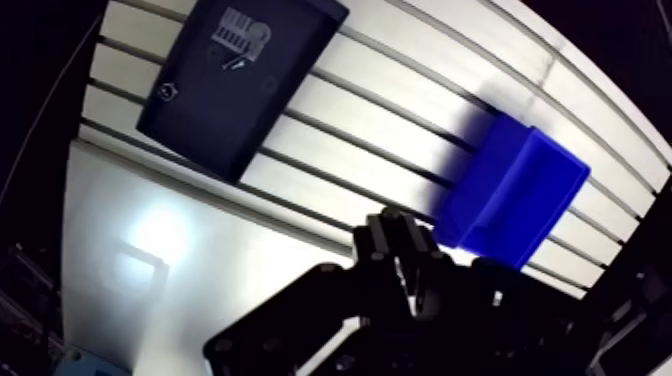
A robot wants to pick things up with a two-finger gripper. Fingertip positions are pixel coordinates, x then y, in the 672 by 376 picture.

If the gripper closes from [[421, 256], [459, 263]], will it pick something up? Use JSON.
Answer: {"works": false, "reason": "misses"}

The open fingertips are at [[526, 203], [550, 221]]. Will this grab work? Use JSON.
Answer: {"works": true}

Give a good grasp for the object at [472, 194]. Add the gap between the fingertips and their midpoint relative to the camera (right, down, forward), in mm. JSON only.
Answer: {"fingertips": [[532, 159], [551, 111]], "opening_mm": 56, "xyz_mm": [231, -59, 352]}

